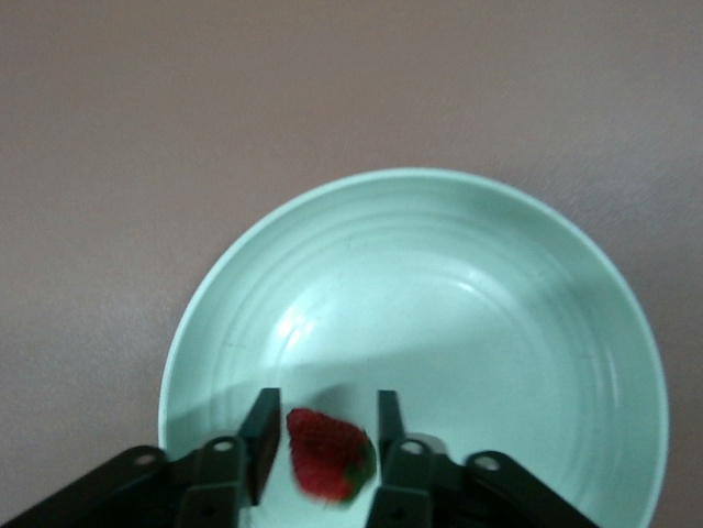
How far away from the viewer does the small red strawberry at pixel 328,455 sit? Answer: 141 mm
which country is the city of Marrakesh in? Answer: Marrakesh is in Morocco.
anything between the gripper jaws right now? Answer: Yes, a strawberry sits between the open jaws, though it doesn't look firmly gripped.
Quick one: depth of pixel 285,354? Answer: 185 mm
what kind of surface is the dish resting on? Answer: a plain, smooth brownish-grey surface
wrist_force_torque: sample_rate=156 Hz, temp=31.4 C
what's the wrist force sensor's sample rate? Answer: 156 Hz
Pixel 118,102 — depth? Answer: 193 mm
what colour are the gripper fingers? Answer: The gripper fingers are black.
